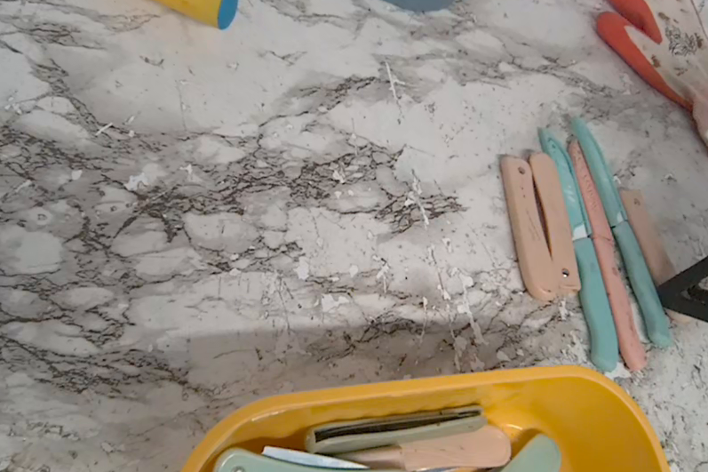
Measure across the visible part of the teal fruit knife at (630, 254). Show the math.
Actual span ≈ 17.0 cm
Edges: (581, 119), (665, 348)
Span in the image = √((665 - 581)² + (348 - 119)²) = 244 px
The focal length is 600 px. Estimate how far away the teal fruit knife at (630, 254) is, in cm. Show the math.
Depth = focal length · actual span / span in the image = 600 · 17.0 / 244 = 41.8 cm
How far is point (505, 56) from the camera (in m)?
0.488
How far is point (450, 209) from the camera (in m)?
0.402
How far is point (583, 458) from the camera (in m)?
0.339
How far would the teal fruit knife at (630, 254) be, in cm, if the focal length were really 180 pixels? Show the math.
Depth = focal length · actual span / span in the image = 180 · 17.0 / 244 = 12.5 cm
